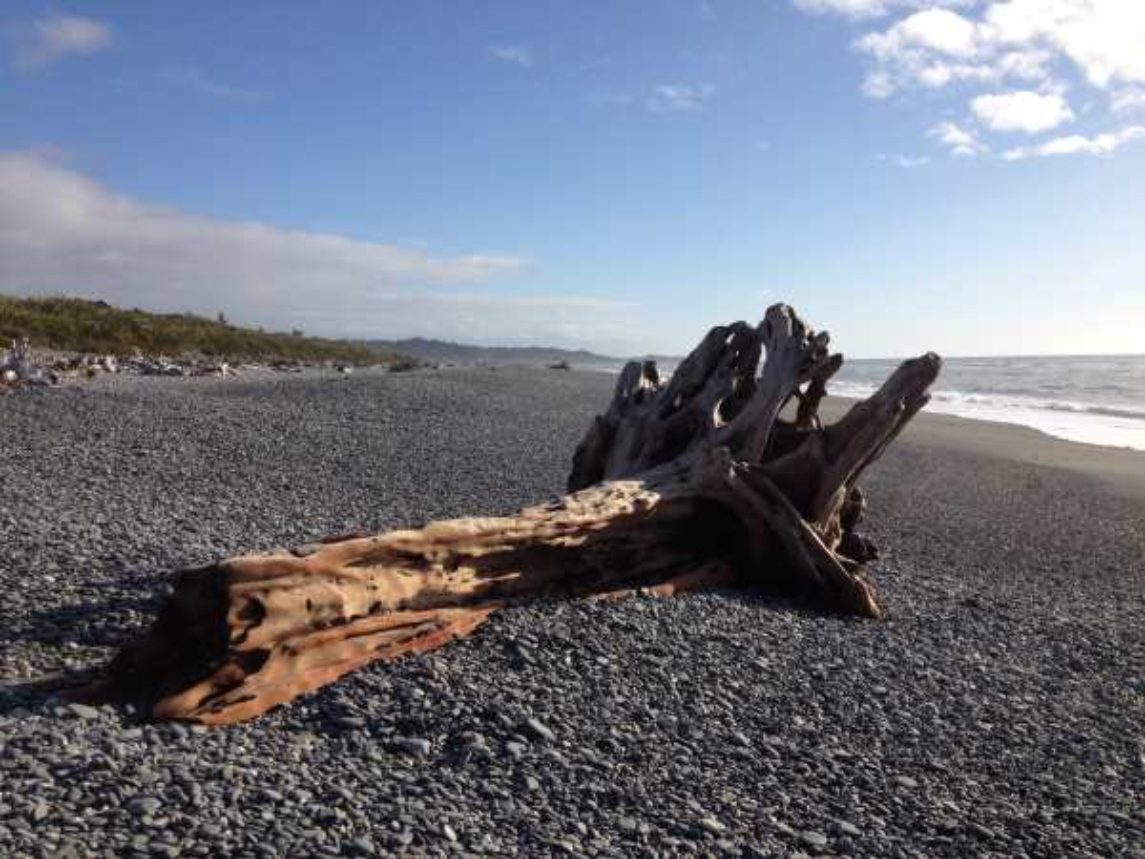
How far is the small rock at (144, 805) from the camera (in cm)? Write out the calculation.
Endpoints: (126, 805), (161, 805)
True size ≈ 11.1 cm
Size in the image = 161 - 126 = 35 px
Focal length ≈ 910 px
Distance = focal length * true size / size in the image = 910 * 11.1 / 35 = 288.6 cm
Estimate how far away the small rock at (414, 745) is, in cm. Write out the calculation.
Endpoints: (393, 743), (431, 747)
True size ≈ 15.4 cm
Size in the image = sqrt((431 - 393)^2 + (747 - 743)^2) = 38 px
Distance = focal length * true size / size in the image = 910 * 15.4 / 38 = 368.8 cm
